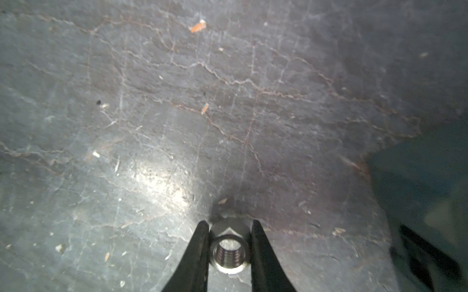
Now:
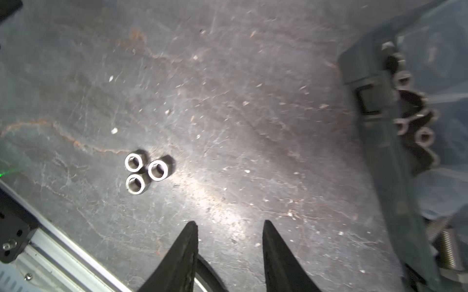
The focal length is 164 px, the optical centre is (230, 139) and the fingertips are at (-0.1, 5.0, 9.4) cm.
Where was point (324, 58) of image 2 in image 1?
[341, 153]
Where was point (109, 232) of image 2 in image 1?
out of view
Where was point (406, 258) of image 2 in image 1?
out of view
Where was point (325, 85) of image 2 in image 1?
[342, 199]
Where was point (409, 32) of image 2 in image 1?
out of view
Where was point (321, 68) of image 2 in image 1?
[335, 170]
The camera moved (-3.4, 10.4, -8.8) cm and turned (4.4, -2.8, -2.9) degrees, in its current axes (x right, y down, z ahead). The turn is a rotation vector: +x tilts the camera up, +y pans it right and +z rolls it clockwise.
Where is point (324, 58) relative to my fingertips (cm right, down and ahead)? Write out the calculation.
In image 1: (341, 153)
Lens distortion: small
Without the rotation = (341, 153) rotated by (-4.4, 2.8, 2.9) degrees = (353, 173)
Parallax in y = 173 - 58 = 115 px
Pixels from centre = 173 - 139 = 34 px
Depth = (focal length * move down - pixels from centre * move ahead) / parallax = (164 * 10.4 - 34 * (-8.8)) / 115 = (1705.6 - (-299.2)) / 115 = 2004.8 / 115 = 17.4 cm
Right of the camera ~ 10.0 cm
Down from the camera ~ -8.2 cm
Offset = (right, down, depth) - fingertips = (10.0, -8.2, 17.4) - (-0.1, 5.0, 9.4) = (10.1, -13.2, 8.0) cm
Is that point where the fingertips would close? no
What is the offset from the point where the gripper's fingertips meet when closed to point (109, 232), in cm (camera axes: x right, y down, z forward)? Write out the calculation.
In image 1: out of view, so can't triangulate
Depth ~ 21.8 cm
Right of the camera ~ -16.1 cm
Down from the camera ~ 11.6 cm
Offset = (right, down, depth) - fingertips = (-16.1, 11.6, 21.8) - (-0.1, 5.0, 9.4) = (-16.0, 6.6, 12.4) cm
Is that point where the fingertips would close? no
